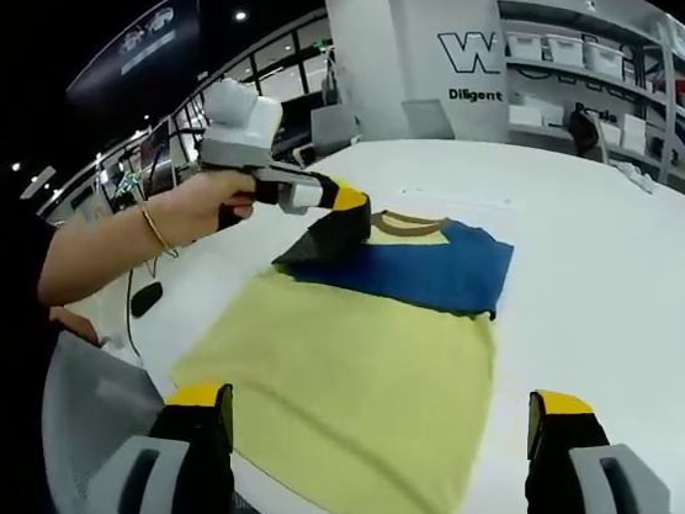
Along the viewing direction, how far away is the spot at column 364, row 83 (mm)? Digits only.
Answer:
2171
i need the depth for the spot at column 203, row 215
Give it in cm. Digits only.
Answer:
20.7
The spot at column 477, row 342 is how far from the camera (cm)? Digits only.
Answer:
22.4
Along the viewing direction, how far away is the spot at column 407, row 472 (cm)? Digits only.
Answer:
14.3
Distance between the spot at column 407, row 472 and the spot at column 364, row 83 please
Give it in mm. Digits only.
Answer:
2783
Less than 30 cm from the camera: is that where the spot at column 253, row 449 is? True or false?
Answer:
True
